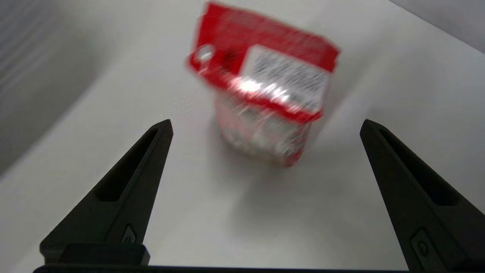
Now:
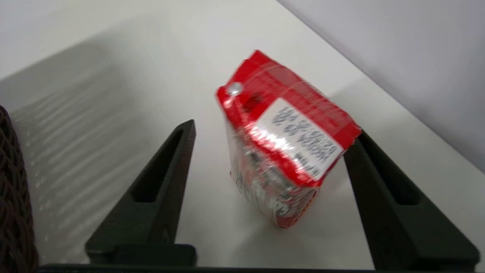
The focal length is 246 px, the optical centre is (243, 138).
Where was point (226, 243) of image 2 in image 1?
[82, 17]
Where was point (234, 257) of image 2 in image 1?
[89, 22]
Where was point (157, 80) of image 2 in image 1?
out of view
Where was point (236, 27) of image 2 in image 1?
out of view
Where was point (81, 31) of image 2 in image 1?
out of view
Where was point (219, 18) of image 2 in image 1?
out of view
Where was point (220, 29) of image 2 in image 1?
out of view
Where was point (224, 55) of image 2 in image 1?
out of view
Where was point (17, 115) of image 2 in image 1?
out of view
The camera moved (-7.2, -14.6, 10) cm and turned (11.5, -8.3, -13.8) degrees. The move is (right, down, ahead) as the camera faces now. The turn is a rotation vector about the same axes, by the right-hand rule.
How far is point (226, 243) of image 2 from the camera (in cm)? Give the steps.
Match in image 1: (82, 17)
Lens distortion: small
With the camera's turn undone = (82, 17) rotated by (-11.5, 8.3, 13.8) degrees = (161, 54)
Disparity in y = 54 - 243 = -189 px
Pixels from centre = 54 - 138 = -84 px
Depth = (focal length * move down - pixels from centre * move ahead) / disparity = (246 * (-14.6) - (-84) * 10) / (-189) = (-3591.6 - (-840)) / (-189) = -2751.6 / (-189) = 14.6 cm
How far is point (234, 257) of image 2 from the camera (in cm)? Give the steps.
Match in image 1: (89, 22)
Lens distortion: small
With the camera's turn undone = (89, 22) rotated by (-11.5, 8.3, 13.8) degrees = (165, 59)
Disparity in y = 59 - 257 = -198 px
Pixels from centre = 59 - 138 = -79 px
Depth = (focal length * move down - pixels from centre * move ahead) / disparity = (246 * (-14.6) - (-79) * 10) / (-198) = (-3591.6 - (-790)) / (-198) = -2801.6 / (-198) = 14.1 cm
